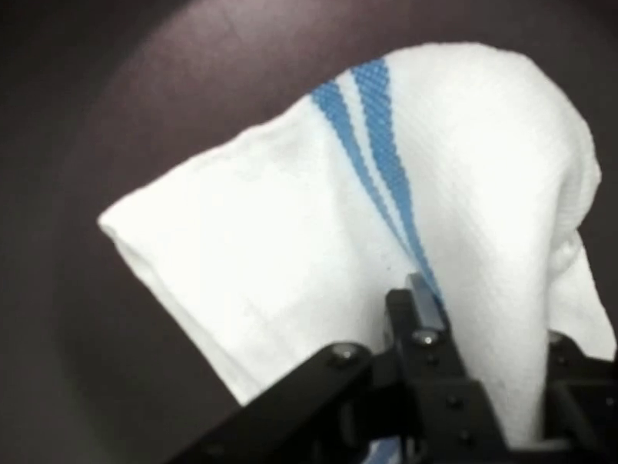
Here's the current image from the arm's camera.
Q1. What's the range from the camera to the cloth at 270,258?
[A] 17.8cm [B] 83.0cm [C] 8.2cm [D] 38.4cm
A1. A

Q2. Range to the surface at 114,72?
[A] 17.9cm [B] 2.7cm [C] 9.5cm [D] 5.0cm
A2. A

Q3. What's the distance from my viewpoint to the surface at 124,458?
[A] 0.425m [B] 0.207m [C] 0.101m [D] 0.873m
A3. B

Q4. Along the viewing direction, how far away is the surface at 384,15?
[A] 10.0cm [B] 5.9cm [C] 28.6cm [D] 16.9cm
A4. D

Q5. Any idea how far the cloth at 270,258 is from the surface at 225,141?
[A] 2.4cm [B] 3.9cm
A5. B

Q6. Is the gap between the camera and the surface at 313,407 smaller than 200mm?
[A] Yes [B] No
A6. A

